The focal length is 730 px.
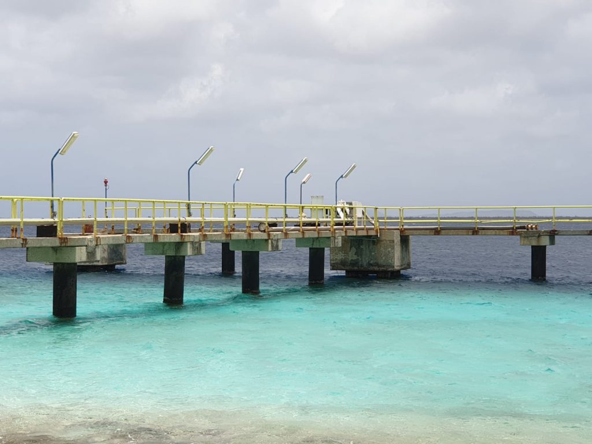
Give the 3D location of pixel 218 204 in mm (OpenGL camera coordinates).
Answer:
(-3293, 722, -30875)

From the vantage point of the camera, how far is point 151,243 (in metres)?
29.3

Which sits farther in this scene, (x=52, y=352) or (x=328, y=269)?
(x=328, y=269)

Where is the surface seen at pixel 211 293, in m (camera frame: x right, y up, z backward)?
(-4.07, -3.46, -35.03)

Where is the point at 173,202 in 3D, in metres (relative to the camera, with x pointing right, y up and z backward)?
(-4.65, 0.73, -27.59)

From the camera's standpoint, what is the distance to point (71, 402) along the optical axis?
14789 mm

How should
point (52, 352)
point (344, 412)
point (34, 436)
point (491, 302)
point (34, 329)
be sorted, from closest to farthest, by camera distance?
point (34, 436)
point (344, 412)
point (52, 352)
point (34, 329)
point (491, 302)

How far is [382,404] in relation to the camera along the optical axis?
1514cm

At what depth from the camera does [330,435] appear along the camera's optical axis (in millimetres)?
12773

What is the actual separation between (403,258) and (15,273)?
25.4 metres

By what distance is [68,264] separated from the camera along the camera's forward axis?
2450 centimetres

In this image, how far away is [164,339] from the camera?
22.0 metres

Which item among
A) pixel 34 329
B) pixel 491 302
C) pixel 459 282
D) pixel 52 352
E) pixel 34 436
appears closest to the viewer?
pixel 34 436

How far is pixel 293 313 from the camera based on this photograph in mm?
28000

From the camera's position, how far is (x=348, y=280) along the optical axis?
41094mm

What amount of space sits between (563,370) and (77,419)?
1194 centimetres

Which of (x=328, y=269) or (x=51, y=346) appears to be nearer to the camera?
(x=51, y=346)

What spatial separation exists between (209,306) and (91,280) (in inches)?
551

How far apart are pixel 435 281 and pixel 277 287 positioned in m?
10.3

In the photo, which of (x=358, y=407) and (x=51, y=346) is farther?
(x=51, y=346)

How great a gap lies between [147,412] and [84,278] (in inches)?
1171

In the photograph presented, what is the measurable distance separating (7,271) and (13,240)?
101 ft

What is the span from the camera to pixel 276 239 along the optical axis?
32.6 meters
